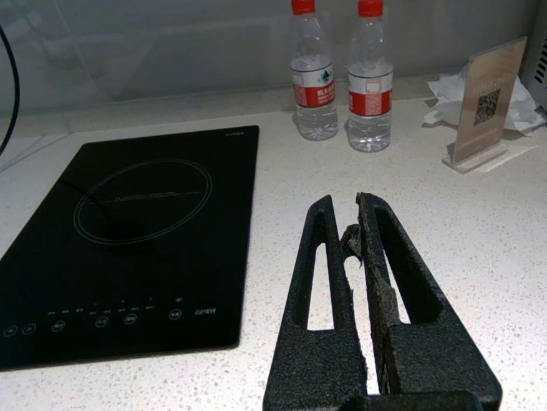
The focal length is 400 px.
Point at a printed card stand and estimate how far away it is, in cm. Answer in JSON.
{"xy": [493, 65], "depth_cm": 50.0}
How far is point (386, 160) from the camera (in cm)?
60.7
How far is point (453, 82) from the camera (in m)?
0.691
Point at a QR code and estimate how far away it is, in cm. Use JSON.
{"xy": [488, 100], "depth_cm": 53.4}
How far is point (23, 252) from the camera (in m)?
0.506
